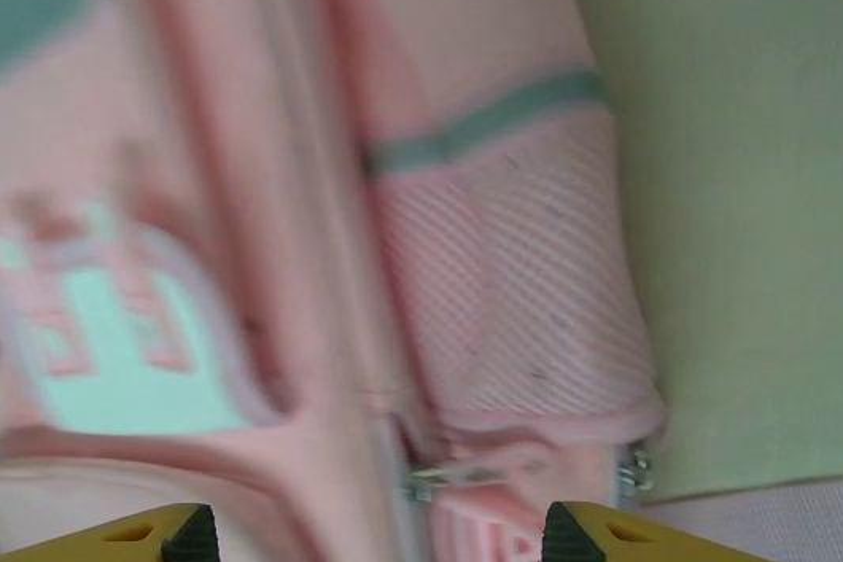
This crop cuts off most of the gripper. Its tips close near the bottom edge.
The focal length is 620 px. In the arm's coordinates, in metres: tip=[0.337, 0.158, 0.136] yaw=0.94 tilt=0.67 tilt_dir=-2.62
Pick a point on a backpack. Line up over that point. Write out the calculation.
Backpack: at (247, 217)
Where the gripper would land: (556, 409)
Error right in the image ≈ -0.074 m
Error up in the image ≈ 0.045 m
Image right, in the arm's axes = (cos(yaw), sin(yaw)) = (cos(0.94), sin(0.94)) = (0.590, 0.808)
Image up, in the arm's axes = (-sin(yaw), cos(yaw)) = (-0.808, 0.590)
Move = error right × image right + error up × image up = -0.074 × (0.590, 0.808) + 0.045 × (-0.808, 0.590) = (-0.080, -0.033) m
New position = tip + move = (0.337, 0.158) + (-0.080, -0.033) = (0.257, 0.125) m
Distance to move = √((-0.080)² + (-0.033)²) = 0.087 m
Lined up to begin with (within 0.02 m)? 0.087 ≥ 0.02, so no
